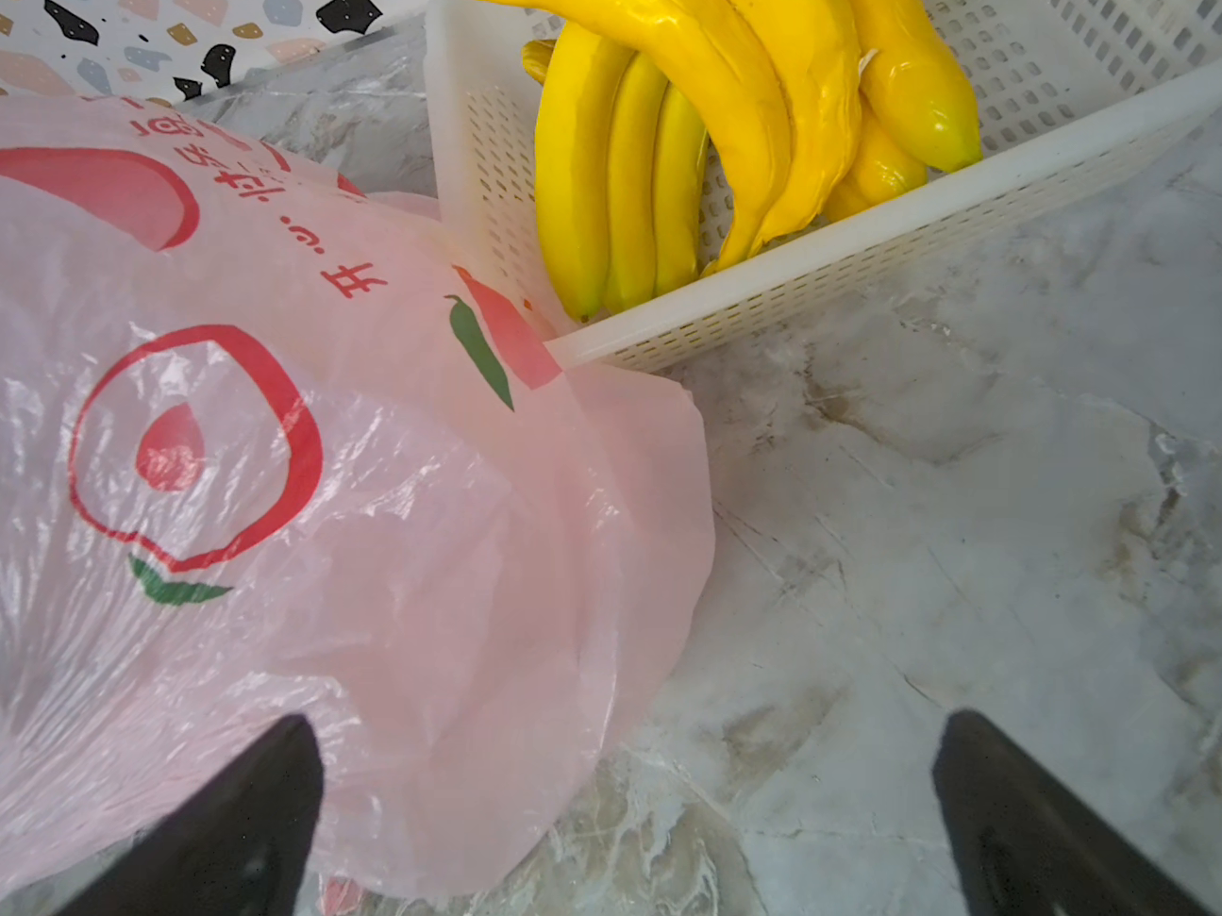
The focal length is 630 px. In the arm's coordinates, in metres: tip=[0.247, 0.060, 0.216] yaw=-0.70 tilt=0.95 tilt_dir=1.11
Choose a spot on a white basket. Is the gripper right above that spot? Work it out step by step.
White basket: pixel (1160, 21)
Going straight down, the gripper lands at: (785, 728)
Gap right in the picture ~ 0.187 m
Gap up in the picture ~ 0.252 m
Picture right, in the arm's axes = (cos(yaw), sin(yaw)) = (cos(-0.70), sin(-0.70)) = (0.765, -0.644)
Picture up, in the arm's axes = (-sin(yaw), cos(yaw)) = (0.644, 0.765)
Move = gap right * picture right + gap up * picture up = 0.187 * (0.765, -0.644) + 0.252 * (0.644, 0.765) = (0.305, 0.072) m
Target = tip + move = (0.247, 0.060) + (0.305, 0.072) = (0.552, 0.132) m
Length of the move = sqrt(0.305**2 + 0.072**2) = 0.313 m
Lined up (within 0.02 m)? 0.313 >= 0.02, so no
